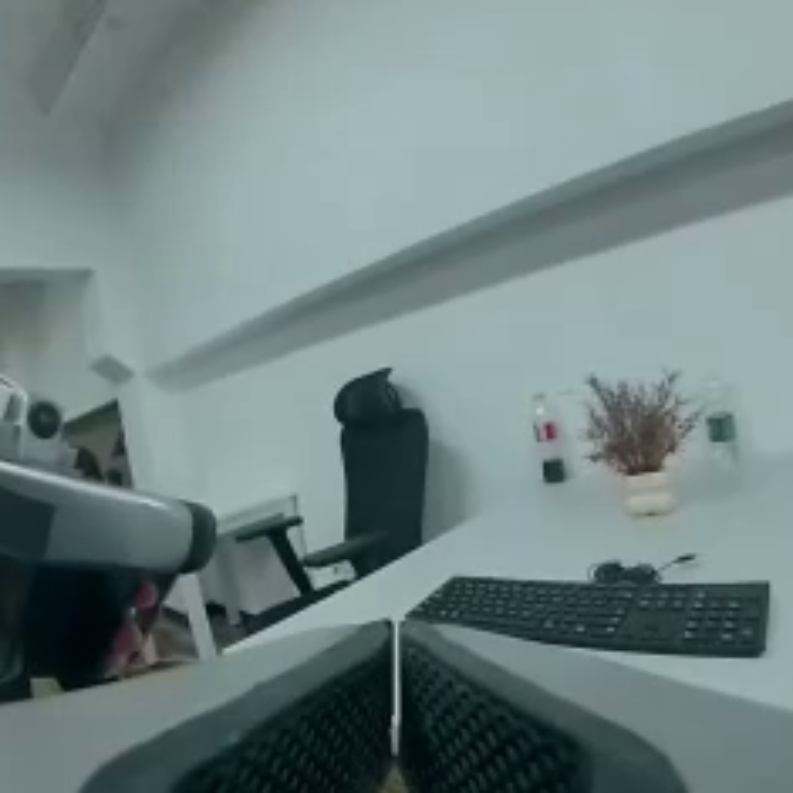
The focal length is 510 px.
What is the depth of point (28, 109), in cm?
238.5
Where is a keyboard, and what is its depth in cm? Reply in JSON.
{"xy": [585, 615], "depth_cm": 53.7}
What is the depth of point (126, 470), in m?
3.023
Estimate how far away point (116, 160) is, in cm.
276.3
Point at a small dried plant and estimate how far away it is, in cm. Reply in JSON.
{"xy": [639, 423], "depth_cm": 86.3}
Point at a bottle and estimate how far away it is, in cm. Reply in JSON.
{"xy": [541, 420], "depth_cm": 132.7}
